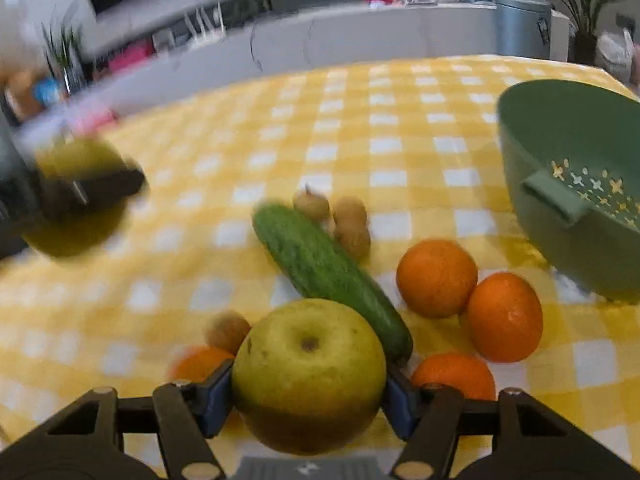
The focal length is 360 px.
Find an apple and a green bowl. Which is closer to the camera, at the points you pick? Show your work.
Apple: at (309, 369), depth: about 10.3 cm
Green bowl: at (603, 179), depth: about 22.9 cm
Compare the depths: 10.3 < 22.9
Closer: apple
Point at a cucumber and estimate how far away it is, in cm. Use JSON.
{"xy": [320, 271], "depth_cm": 19.2}
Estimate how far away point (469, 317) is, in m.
0.170
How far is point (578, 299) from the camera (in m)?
0.179
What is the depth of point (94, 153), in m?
0.126
